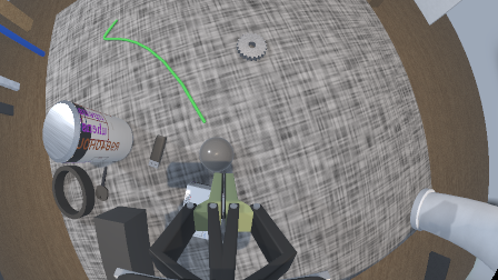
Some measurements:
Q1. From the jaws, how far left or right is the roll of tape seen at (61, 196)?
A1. left: 293 mm

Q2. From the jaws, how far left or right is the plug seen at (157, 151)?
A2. left: 92 mm

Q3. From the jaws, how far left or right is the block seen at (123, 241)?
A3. left: 119 mm

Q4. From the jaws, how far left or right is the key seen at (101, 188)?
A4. left: 194 mm

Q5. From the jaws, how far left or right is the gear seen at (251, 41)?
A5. right: 41 mm

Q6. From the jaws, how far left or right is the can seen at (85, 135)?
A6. left: 137 mm

